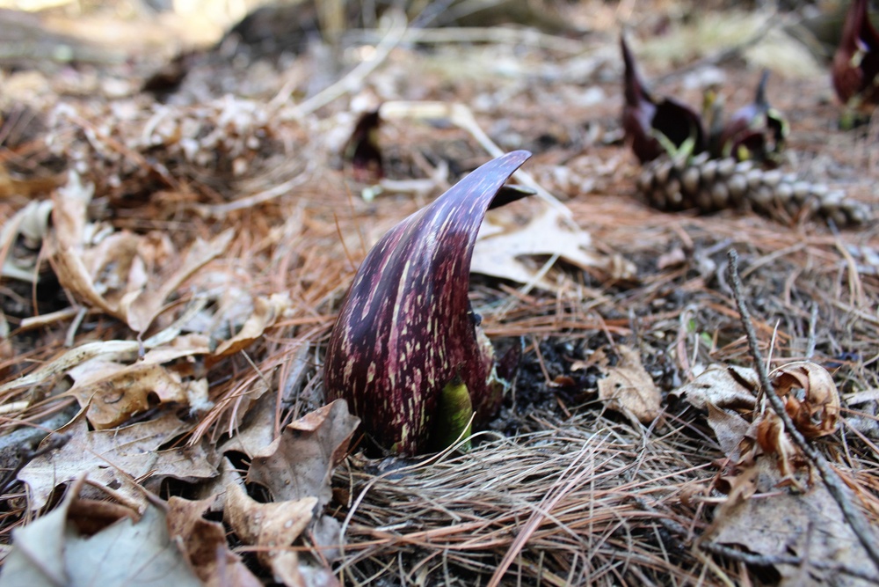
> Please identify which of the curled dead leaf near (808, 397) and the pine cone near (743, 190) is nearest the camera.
the curled dead leaf
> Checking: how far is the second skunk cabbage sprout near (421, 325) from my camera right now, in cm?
approx. 20.4 cm
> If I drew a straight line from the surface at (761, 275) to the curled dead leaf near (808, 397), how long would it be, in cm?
approx. 13.4 cm
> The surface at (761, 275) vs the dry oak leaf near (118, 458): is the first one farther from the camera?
yes
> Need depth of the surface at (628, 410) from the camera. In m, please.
approx. 0.236 m
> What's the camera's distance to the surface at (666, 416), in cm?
approx. 23.5 cm
